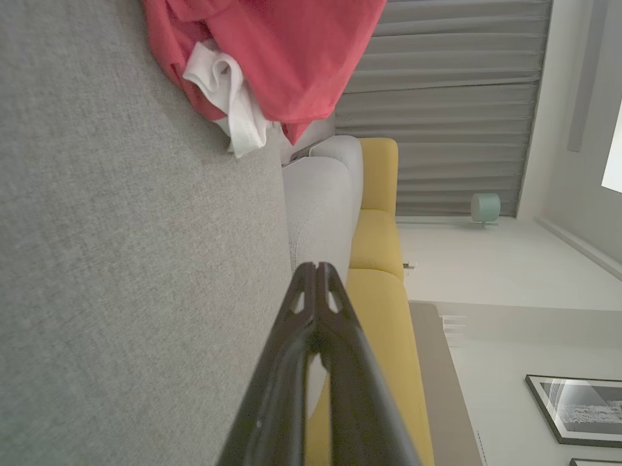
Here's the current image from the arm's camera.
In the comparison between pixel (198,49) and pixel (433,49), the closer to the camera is pixel (198,49).
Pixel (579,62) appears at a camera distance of 273 cm.
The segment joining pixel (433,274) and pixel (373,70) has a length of 238 cm.
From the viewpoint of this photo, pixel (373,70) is 346 cm away.
